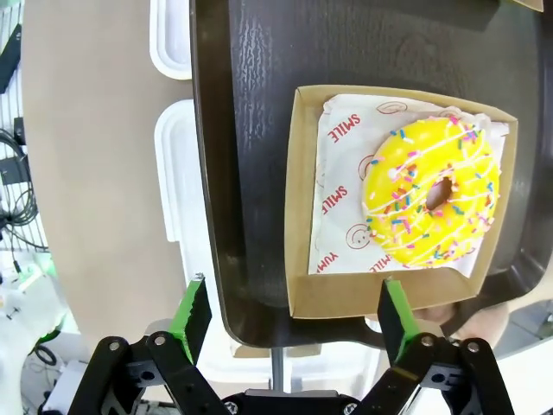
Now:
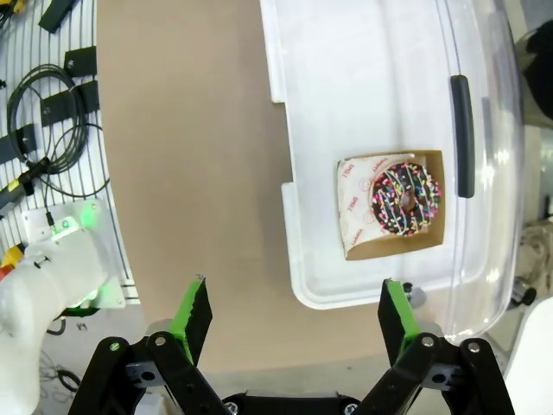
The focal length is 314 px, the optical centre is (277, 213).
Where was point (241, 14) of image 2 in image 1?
[143, 141]
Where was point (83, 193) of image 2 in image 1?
[42, 244]
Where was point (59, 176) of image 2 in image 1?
[21, 228]
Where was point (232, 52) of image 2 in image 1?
[136, 181]
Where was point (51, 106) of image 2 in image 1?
[7, 168]
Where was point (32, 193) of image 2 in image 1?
[2, 239]
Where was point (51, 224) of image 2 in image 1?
[18, 271]
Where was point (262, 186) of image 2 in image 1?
[168, 292]
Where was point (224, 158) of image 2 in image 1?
[137, 269]
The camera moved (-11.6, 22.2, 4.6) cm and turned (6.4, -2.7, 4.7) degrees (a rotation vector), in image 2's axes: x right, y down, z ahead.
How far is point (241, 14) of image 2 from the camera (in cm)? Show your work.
Match in image 1: (143, 141)
Lens distortion: too large to triangulate
Depth ≈ 34.9 cm
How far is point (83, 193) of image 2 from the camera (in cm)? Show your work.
Match in image 1: (42, 244)
Lens distortion: too large to triangulate
Depth ≈ 54.4 cm
